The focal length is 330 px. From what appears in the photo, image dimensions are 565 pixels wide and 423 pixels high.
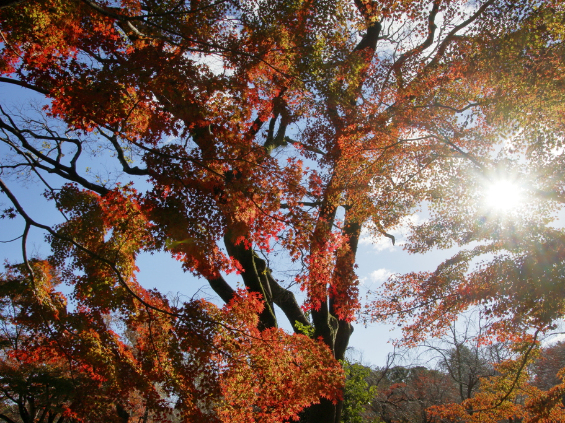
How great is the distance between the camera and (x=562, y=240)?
5851mm

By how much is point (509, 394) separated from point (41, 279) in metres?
11.9

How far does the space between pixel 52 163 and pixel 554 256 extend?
831 cm

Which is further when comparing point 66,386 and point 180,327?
point 66,386

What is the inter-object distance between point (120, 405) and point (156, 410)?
5.43 metres

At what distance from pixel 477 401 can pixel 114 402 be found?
1053 centimetres

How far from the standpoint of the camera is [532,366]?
62.7 feet

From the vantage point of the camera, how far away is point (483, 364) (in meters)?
14.8

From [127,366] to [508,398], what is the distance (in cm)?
1079

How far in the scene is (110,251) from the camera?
5.55 metres

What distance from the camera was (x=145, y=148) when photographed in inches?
187

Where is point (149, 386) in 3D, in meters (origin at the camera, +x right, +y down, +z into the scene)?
(-2.16, 2.85, 5.47)

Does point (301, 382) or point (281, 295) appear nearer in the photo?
point (301, 382)

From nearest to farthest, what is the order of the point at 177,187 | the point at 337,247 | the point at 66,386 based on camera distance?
the point at 177,187 < the point at 337,247 < the point at 66,386

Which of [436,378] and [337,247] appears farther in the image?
[436,378]

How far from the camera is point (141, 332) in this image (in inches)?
223

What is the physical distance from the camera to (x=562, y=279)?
5450 millimetres

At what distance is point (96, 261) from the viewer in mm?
5345

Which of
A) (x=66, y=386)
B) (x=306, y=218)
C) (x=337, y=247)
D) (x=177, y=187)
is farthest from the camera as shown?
(x=66, y=386)

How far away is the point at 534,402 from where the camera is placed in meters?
8.72

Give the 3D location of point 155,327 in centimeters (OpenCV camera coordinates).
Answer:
(-203, 185, 537)

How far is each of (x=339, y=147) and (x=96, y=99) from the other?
5008 mm

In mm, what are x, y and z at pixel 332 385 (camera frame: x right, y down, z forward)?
(888, 3068, 5837)
